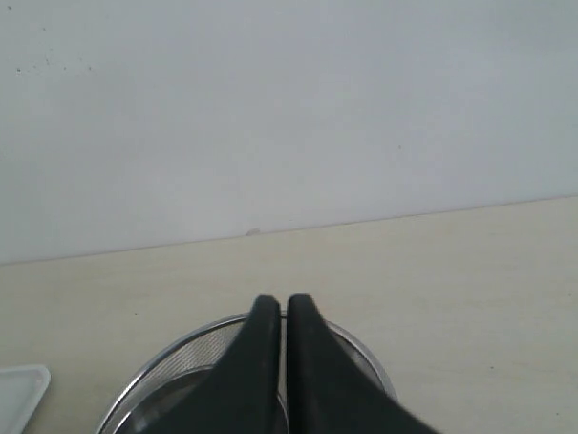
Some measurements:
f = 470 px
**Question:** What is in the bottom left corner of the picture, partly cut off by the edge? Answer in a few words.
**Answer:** a white tray

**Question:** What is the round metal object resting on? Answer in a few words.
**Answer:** a light wooden table

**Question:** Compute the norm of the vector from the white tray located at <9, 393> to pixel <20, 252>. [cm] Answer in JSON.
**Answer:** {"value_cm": 28.1}

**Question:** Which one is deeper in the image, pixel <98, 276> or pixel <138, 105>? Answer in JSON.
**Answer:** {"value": "pixel <98, 276>"}

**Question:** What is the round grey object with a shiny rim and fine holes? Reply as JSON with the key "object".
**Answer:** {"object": "metal mesh strainer or basket"}

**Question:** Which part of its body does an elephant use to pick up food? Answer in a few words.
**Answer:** its trunk

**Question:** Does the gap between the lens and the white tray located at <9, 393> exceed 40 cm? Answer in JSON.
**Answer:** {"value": true}

